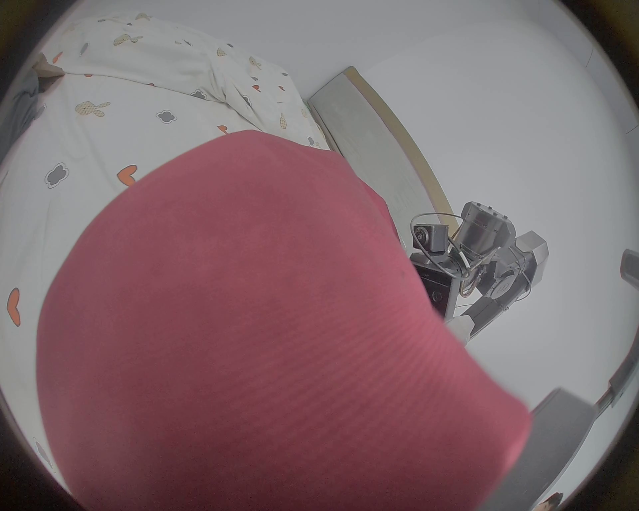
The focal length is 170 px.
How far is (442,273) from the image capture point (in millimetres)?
146

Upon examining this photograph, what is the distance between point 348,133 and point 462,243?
99.5cm

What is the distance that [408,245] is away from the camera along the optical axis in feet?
2.658

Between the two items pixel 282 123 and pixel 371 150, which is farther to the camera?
pixel 371 150

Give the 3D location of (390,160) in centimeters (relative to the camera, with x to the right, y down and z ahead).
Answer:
(36.9, -49.5, 78.0)

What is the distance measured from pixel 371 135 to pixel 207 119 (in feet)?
2.696

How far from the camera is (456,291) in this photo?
0.135 meters

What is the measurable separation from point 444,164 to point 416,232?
36.91 inches

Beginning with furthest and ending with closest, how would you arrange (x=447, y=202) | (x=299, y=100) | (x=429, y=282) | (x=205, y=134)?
(x=447, y=202) > (x=299, y=100) > (x=205, y=134) > (x=429, y=282)

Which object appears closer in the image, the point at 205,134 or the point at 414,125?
the point at 205,134

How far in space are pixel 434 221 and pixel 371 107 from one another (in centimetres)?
71.8

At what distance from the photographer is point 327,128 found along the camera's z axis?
0.949m

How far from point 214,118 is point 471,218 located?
567mm

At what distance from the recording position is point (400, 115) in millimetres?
815

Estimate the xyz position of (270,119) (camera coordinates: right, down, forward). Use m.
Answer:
(-0.151, -0.424, 0.435)

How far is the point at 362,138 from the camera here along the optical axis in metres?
0.838

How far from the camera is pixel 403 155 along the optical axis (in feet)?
2.431

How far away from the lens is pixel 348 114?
850 millimetres

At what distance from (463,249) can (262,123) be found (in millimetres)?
596

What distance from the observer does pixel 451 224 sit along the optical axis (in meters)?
0.709

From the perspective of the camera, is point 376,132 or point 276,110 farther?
point 376,132

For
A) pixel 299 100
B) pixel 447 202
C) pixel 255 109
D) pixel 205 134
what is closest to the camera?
pixel 205 134

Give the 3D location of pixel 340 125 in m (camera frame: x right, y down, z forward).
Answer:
(0.133, -0.797, 0.895)
